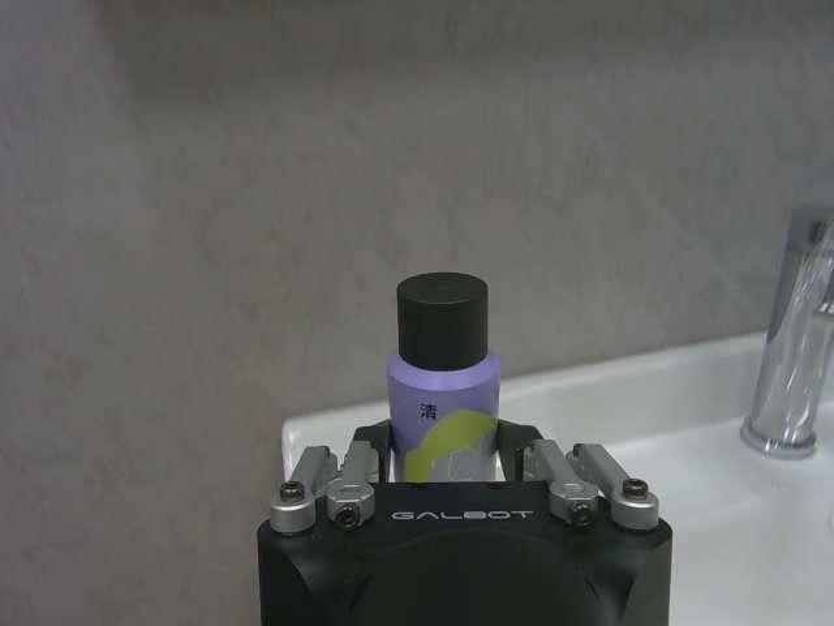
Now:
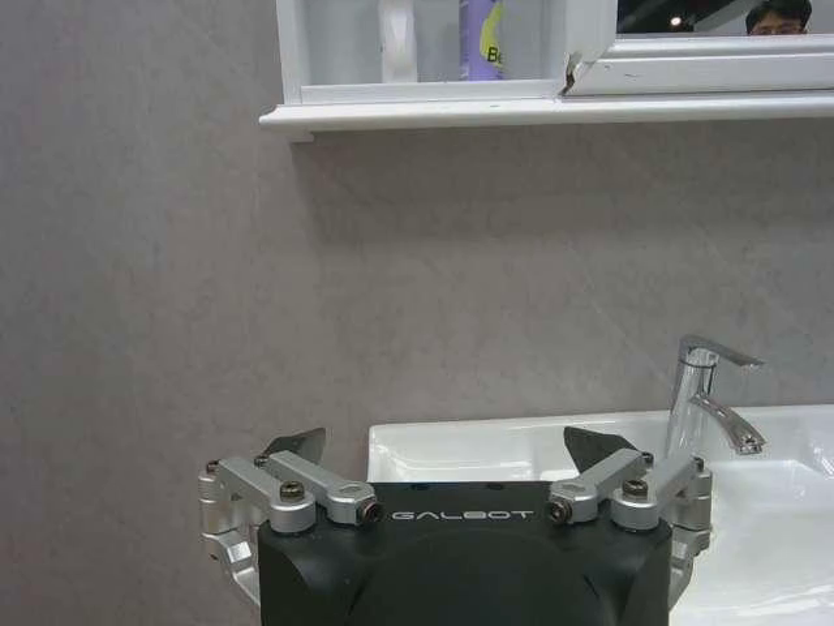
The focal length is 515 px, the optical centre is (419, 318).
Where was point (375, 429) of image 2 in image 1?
[293, 426]
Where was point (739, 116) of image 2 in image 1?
out of view
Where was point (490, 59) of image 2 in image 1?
out of view
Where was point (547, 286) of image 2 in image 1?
[559, 150]
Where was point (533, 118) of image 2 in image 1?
out of view
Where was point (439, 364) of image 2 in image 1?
[389, 304]
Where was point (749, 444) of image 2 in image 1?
out of view
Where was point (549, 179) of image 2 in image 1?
out of view
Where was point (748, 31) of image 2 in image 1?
out of view
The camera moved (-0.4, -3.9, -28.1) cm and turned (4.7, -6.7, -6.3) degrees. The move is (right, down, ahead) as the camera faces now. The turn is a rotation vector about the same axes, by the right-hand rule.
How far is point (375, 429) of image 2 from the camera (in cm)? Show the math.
In image 1: (293, 426)
Lens distortion: small
With the camera's turn undone = (293, 426) rotated by (-4.7, 6.7, 6.3) degrees = (340, 457)
Disparity in x = 340 - 375 = -35 px
Pixels from centre = 340 - 419 = -79 px
Depth = (focal length * move right - pixels from centre * move ahead) / disparity = (515 * (-0.4) - (-79) * (-28.1)) / (-35) = (-206 - 2219.9) / (-35) = -2425.9 / (-35) = 69.3 cm
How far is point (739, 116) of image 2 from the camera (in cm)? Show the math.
In image 1: out of view, so can't triangulate
Depth ~ 51.2 cm
